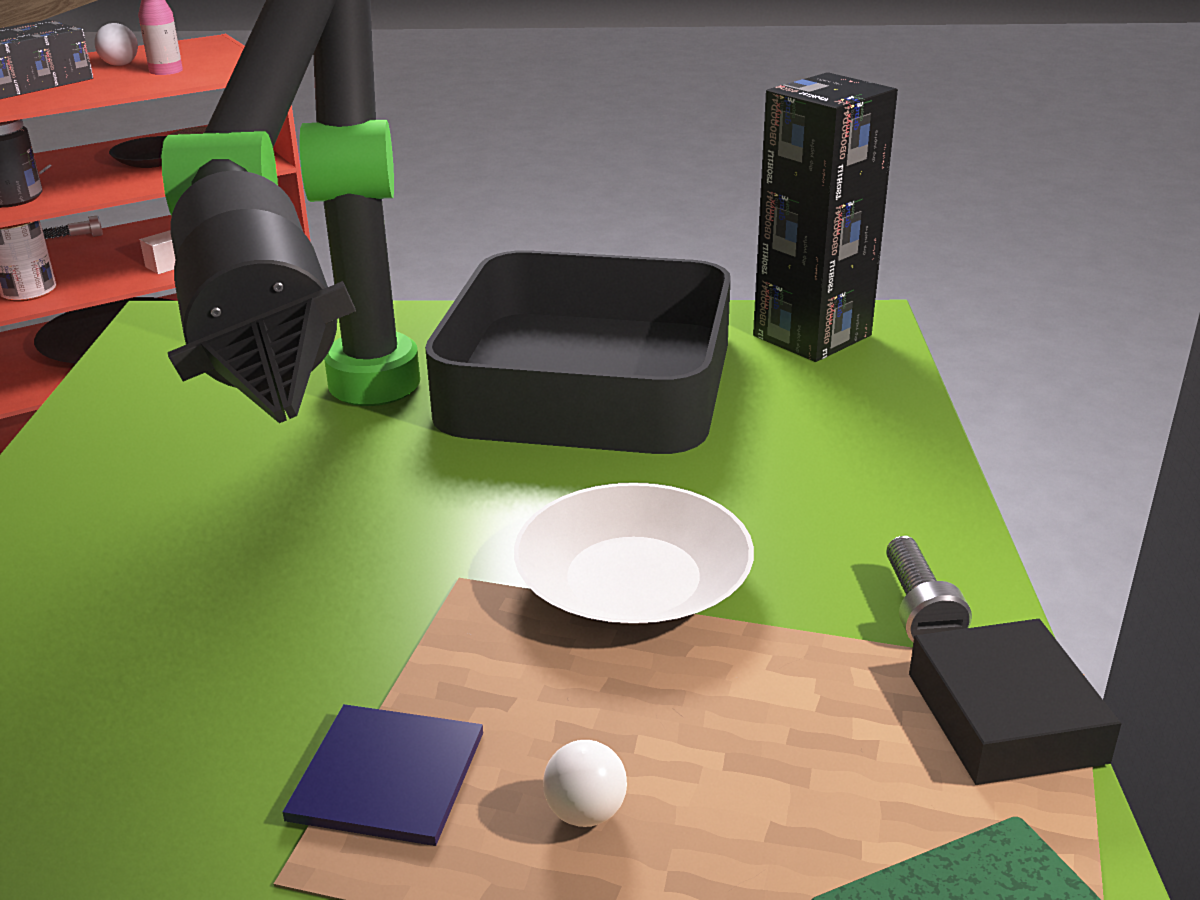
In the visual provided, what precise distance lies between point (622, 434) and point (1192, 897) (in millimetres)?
725

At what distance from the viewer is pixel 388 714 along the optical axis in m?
0.68

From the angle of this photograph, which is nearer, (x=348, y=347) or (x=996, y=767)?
(x=996, y=767)

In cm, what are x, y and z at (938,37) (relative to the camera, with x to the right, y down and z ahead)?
(123.7, -150.8, 463.7)

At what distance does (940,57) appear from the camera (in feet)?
14.39

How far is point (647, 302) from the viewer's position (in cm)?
109.8

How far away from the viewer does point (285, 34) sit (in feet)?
2.79

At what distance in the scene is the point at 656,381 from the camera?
0.89 meters

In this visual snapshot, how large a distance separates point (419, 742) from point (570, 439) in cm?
32.0

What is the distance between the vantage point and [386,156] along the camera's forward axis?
2.943 feet

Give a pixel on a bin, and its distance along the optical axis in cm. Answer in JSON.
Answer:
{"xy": [582, 334], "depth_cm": 108.7}

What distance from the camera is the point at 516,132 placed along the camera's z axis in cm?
371.1

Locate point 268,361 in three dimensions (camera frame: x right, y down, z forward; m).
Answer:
(-0.166, -0.044, 0.637)

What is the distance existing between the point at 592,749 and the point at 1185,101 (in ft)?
12.90

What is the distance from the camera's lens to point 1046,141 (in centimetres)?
356.7

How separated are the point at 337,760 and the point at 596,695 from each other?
0.14 metres

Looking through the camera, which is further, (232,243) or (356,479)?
(356,479)

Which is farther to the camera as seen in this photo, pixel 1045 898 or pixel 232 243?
pixel 232 243
